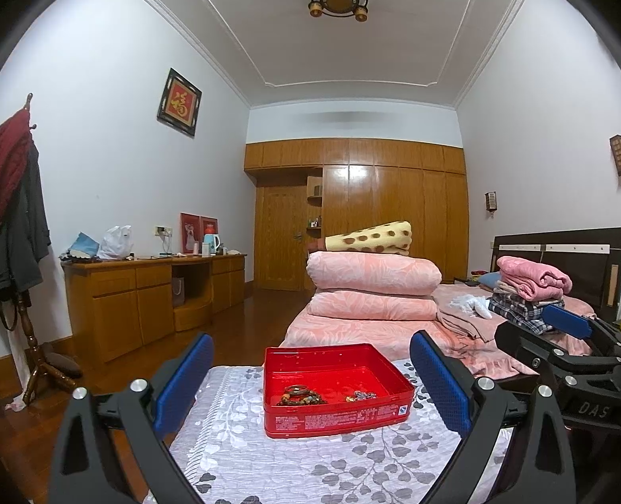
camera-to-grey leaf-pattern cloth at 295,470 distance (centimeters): 22
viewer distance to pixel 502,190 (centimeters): 220
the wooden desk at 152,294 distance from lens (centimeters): 146
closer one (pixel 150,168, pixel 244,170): pixel 150,168
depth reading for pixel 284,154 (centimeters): 365
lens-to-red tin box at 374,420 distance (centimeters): 31
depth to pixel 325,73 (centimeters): 285
